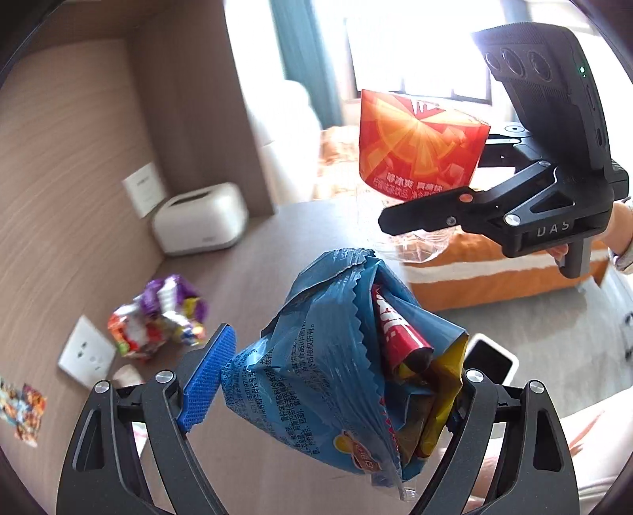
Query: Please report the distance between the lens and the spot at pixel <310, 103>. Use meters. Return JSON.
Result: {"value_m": 1.900}
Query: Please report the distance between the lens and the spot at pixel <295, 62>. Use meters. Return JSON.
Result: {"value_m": 1.614}
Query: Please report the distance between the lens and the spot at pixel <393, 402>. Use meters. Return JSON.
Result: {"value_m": 0.068}
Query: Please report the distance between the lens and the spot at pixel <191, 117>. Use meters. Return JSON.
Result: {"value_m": 0.343}
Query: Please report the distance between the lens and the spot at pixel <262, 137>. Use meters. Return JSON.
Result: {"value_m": 0.609}
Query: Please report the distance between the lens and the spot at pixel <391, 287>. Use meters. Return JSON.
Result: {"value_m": 0.086}
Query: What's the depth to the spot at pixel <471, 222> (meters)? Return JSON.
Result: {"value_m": 0.101}
